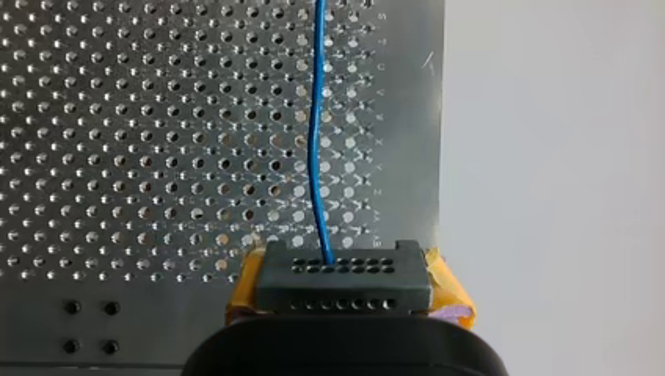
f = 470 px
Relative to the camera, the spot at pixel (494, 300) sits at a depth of 399 mm.
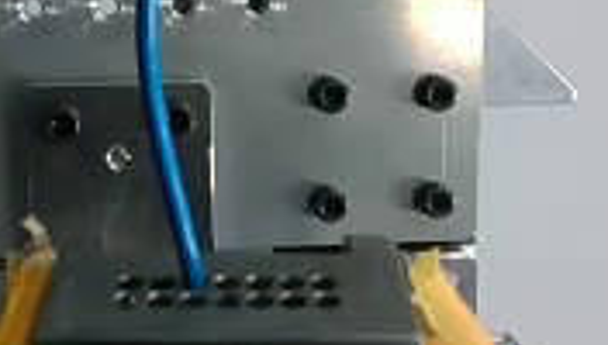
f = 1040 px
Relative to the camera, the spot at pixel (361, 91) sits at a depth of 286 mm.
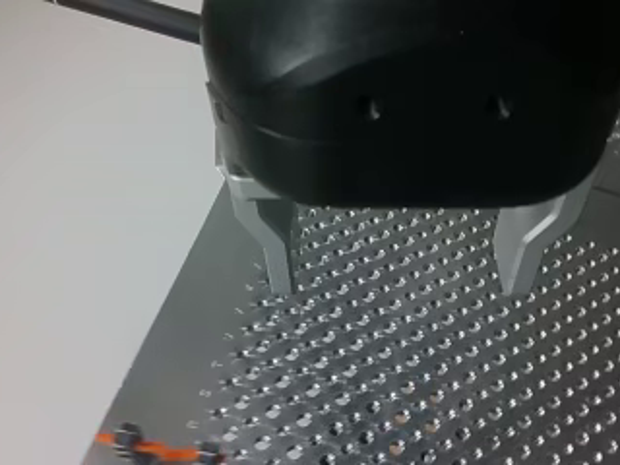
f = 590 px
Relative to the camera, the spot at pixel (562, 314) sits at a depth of 430 mm.
